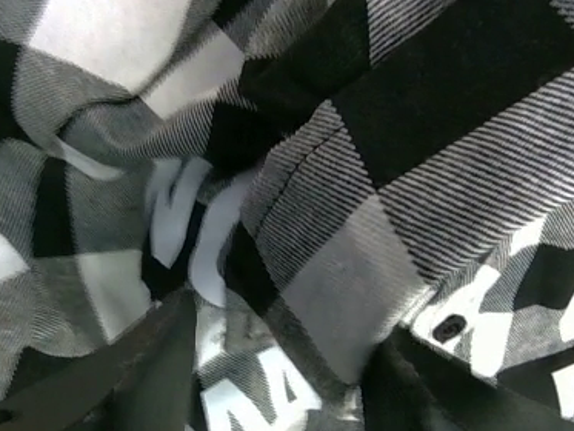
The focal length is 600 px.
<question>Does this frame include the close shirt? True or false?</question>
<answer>True.</answer>
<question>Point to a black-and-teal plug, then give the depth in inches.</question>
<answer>I don't see any black-and-teal plug in this image.</answer>
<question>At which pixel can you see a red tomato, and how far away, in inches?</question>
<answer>This photo doesn't show any red tomato.</answer>
